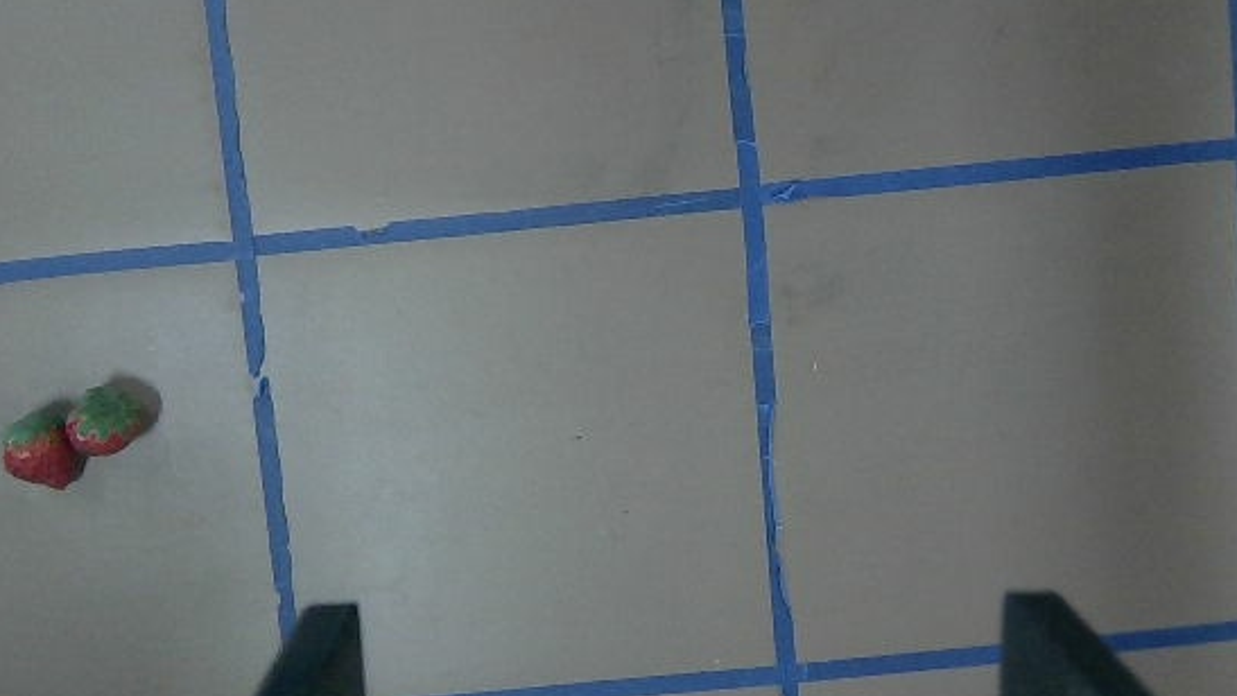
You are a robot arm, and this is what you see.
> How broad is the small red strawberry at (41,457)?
It measures about 3.0cm.
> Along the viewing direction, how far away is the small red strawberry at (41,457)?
About 48.7cm.
